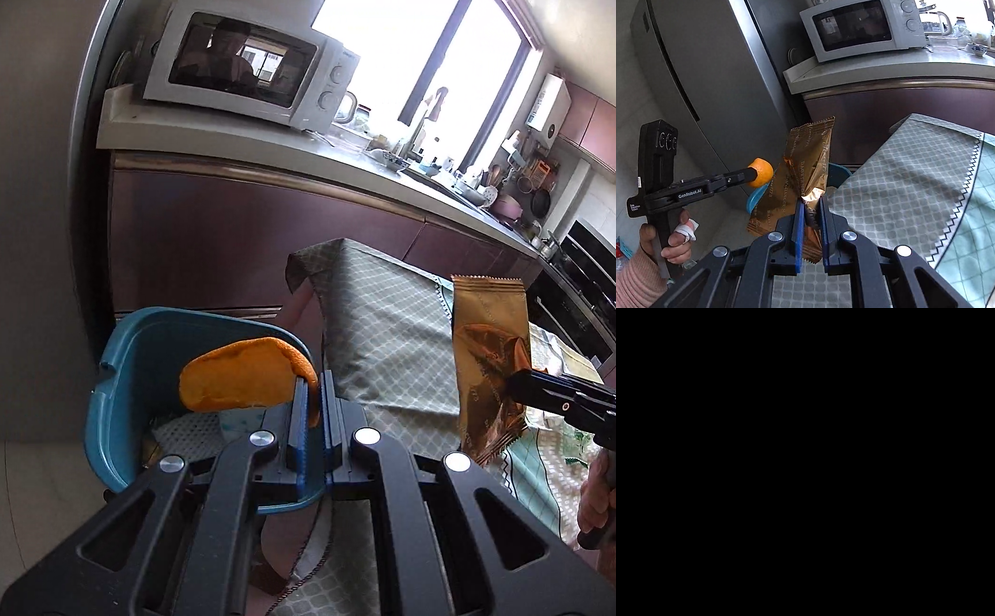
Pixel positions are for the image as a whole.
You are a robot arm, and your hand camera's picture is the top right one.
From the camera's point of view, is the golden-brown snack wrapper at <805, 162> more than 20 cm away? True or false?
false
Which object has the greater depth, the grey fridge at <693, 61> or the counter at <895, 70>?
the grey fridge
Tell me the distance between the camera and the green patterned cloth at <910, 184>. I need it in cm.
19.9 cm
Depth to the white microwave at <864, 24>, please. I need it in cm.
48.4 cm
When you look at this picture and think about how far things are from the camera, which would you say is nearer, the spot at pixel <722, 50> or the spot at pixel <675, 228>?
the spot at pixel <675, 228>
whether the spot at pixel <888, 200> is farther from the viewer than the spot at pixel <896, 28>
True or false?
false
